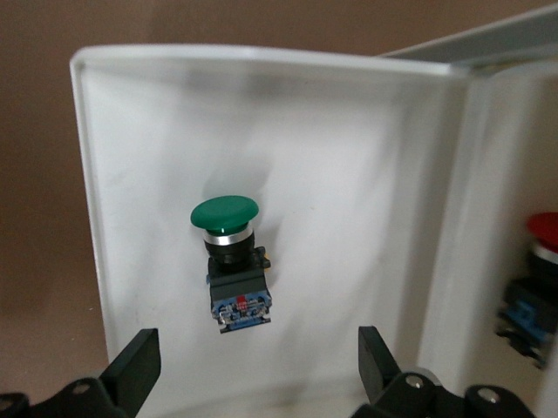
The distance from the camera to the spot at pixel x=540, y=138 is 17.9 cm.
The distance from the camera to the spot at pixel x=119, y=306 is 21.9 cm.
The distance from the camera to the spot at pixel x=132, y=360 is 12.3 cm.
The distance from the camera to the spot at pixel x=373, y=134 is 23.3 cm.
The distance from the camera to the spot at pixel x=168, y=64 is 18.2 cm.
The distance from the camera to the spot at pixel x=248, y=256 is 21.2 cm.
